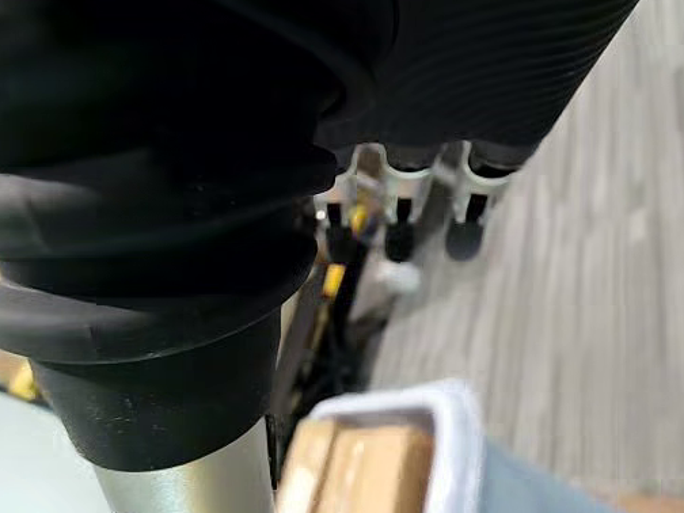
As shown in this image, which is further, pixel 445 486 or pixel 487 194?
pixel 445 486

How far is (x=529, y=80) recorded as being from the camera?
0.075 meters

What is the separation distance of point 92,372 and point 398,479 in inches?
12.93

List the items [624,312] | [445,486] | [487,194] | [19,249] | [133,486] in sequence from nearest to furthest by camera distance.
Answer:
[19,249]
[133,486]
[487,194]
[445,486]
[624,312]

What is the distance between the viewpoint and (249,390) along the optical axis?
0.075 metres

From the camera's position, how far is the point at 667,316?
680 millimetres

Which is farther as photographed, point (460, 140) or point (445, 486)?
point (445, 486)

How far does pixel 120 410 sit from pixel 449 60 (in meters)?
0.079

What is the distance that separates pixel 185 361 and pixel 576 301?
3.108 ft

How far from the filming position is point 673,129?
840 millimetres

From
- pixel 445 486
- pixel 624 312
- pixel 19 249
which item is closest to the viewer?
pixel 19 249

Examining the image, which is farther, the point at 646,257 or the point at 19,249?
the point at 646,257

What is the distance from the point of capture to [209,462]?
0.244 ft

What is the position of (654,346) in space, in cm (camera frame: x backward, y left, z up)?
(-67.4, -53.0, -15.3)

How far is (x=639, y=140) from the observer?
35.26 inches

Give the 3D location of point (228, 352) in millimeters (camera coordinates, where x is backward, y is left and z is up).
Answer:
(-68, 19, -16)

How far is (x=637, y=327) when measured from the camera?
28.25 inches

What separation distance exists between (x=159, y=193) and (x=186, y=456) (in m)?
0.049

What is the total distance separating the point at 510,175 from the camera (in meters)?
0.115

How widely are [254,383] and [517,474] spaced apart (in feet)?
1.275

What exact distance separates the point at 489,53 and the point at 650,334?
0.819 metres

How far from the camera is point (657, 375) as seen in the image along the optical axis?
64.7 centimetres

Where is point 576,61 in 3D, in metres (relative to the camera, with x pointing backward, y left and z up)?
(-0.070, -0.038, 0.032)
